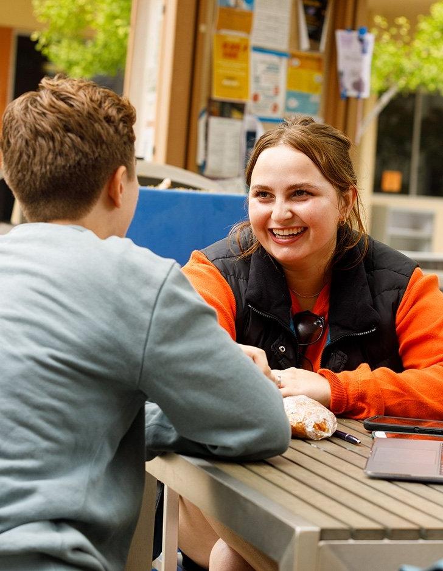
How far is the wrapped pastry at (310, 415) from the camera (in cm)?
174.1
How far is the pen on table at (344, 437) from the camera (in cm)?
176.3
